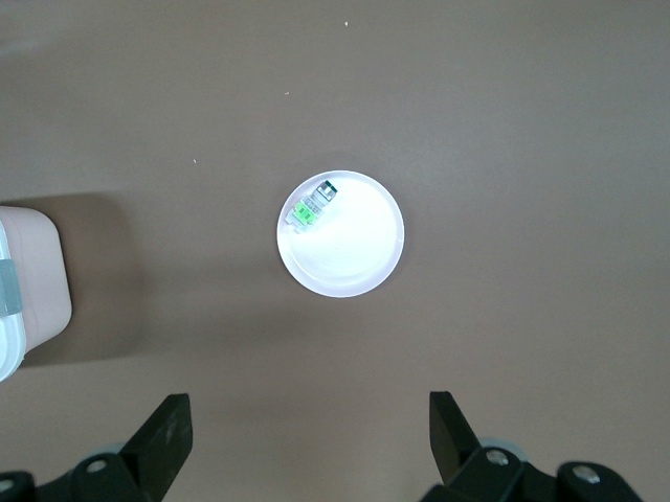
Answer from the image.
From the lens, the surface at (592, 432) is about 25.0 in away.
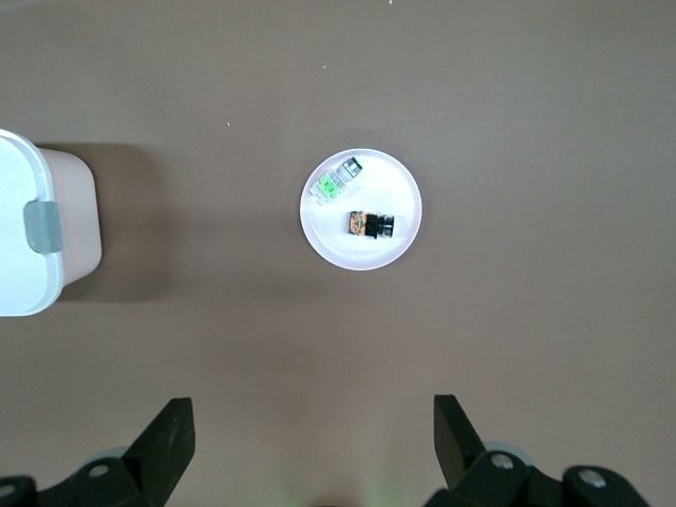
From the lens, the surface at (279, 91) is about 23.9 in away.
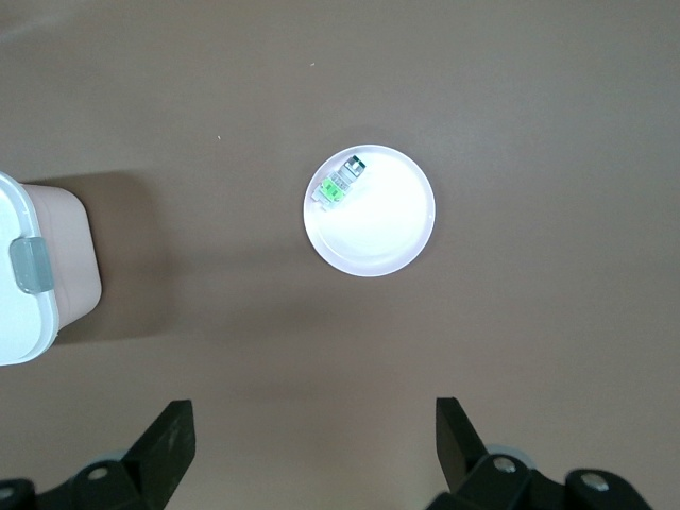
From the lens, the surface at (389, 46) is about 21.8 in away.
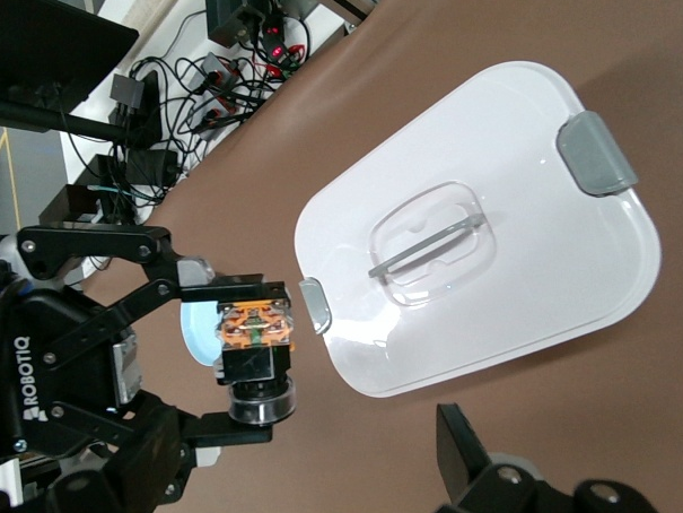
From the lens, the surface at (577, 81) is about 18.5 in away.
